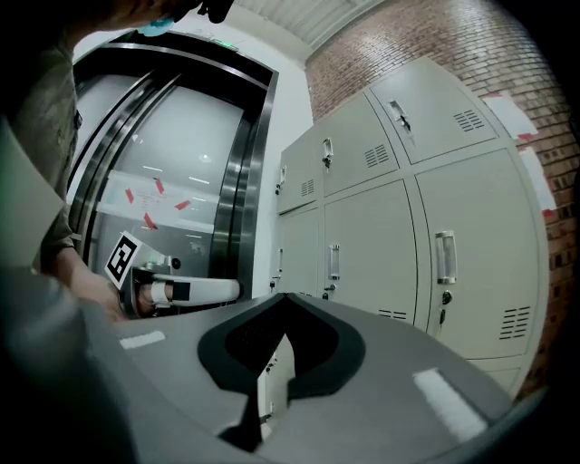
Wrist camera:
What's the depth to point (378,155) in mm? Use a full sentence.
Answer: From the viewpoint of this photo, point (378,155) is 338 millimetres away.
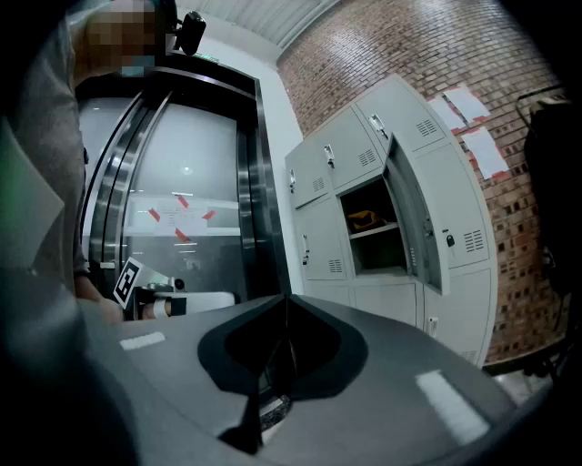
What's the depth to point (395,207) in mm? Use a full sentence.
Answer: From the viewpoint of this photo, point (395,207) is 458 millimetres away.
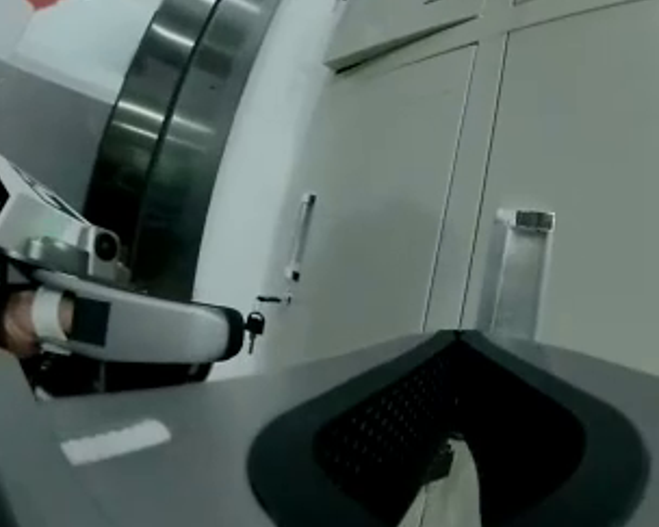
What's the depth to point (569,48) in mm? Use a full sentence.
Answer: From the viewpoint of this photo, point (569,48) is 145 millimetres away.
